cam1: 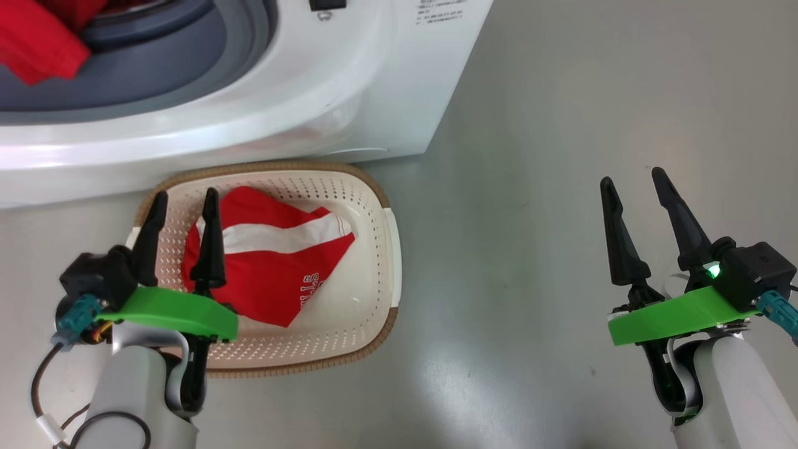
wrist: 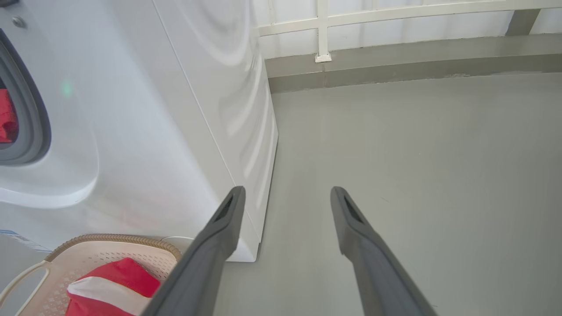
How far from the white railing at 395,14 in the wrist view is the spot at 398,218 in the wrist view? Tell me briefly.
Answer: 88 cm
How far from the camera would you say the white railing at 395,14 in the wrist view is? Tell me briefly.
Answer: The depth is 86 cm.
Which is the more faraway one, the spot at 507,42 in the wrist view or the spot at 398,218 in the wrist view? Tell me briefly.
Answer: That's the spot at 507,42 in the wrist view.
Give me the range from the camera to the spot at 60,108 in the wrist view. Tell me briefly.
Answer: Roughly 21 cm from the viewpoint.
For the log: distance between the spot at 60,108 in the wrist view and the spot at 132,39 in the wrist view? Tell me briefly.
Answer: Straight line: 14 cm.
